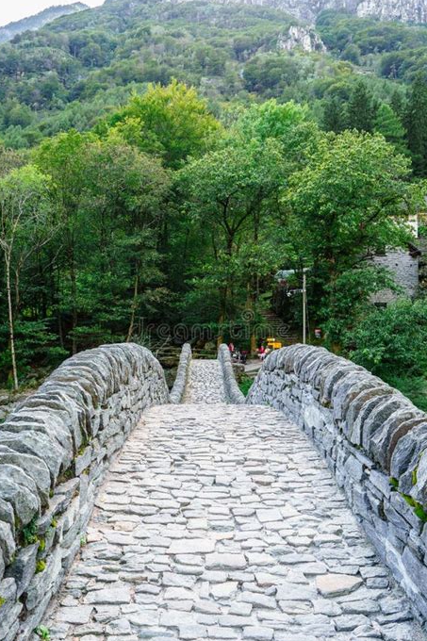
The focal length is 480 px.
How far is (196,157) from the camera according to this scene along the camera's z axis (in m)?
29.7

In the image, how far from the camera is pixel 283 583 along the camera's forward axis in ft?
9.38

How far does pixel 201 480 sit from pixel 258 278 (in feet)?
75.6

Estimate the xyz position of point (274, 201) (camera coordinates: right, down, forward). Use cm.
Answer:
(320, -623, 2516)

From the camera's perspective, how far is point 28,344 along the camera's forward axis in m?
24.9

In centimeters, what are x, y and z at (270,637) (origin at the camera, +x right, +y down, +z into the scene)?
(29, 157, 237)

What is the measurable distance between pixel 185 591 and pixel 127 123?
28.5 m

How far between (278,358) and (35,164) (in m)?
21.4

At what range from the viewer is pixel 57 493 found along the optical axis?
9.56 feet

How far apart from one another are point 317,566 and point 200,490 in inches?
56.0

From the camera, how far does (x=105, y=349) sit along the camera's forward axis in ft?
21.1

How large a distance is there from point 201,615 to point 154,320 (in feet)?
86.1

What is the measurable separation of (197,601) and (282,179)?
75.5 feet

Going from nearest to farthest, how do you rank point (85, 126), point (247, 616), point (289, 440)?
point (247, 616), point (289, 440), point (85, 126)

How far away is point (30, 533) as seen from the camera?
2353mm

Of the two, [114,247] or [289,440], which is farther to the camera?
[114,247]

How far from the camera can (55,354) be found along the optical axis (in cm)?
2404

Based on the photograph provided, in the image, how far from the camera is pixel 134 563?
3046mm

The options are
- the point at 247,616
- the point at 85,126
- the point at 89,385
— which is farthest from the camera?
the point at 85,126

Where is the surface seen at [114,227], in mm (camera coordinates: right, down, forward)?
(-5156, -4838, 25060)

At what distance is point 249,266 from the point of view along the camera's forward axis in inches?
963

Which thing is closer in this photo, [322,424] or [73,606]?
[73,606]
